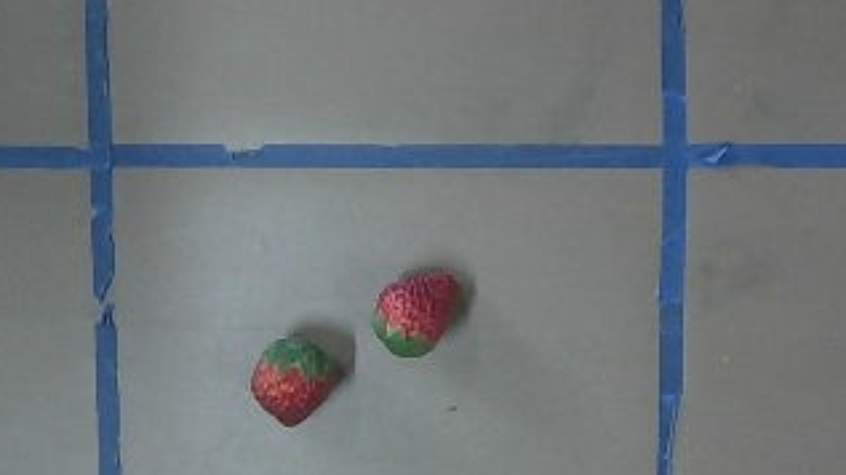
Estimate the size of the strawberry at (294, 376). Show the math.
True size: about 3.2 cm
Edges: (263, 407), (320, 351)
Size in the image = sqrt((320 - 263)^2 + (407 - 351)^2) = 80 px
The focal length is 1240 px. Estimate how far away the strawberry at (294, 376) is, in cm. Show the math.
Depth = focal length * true size / size in the image = 1240 * 3.2 / 80 = 49.6 cm
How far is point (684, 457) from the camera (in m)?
0.522
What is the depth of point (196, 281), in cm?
53.1
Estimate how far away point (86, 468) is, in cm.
53.8
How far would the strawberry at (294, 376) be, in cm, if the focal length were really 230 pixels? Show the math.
Depth = focal length * true size / size in the image = 230 * 3.2 / 80 = 9.2 cm
